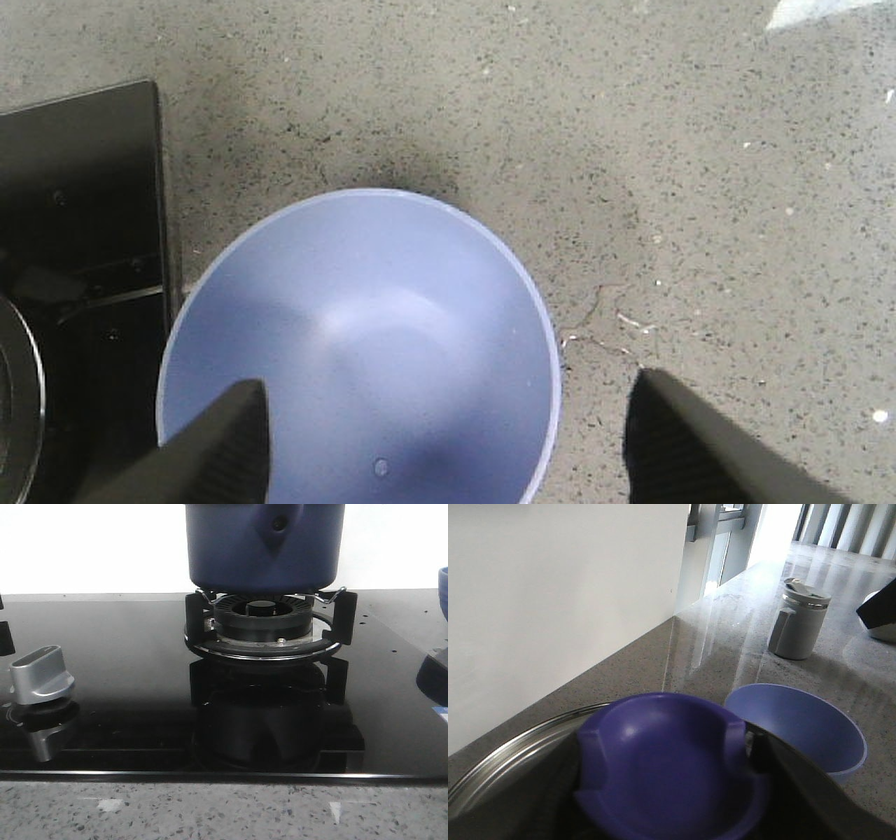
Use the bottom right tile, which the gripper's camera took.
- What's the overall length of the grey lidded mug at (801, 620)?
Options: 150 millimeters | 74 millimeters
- 150 millimeters
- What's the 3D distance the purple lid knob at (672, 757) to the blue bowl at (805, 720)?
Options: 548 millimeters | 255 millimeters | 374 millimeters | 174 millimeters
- 374 millimeters
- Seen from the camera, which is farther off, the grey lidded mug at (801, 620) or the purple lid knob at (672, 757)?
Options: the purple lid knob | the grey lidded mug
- the grey lidded mug
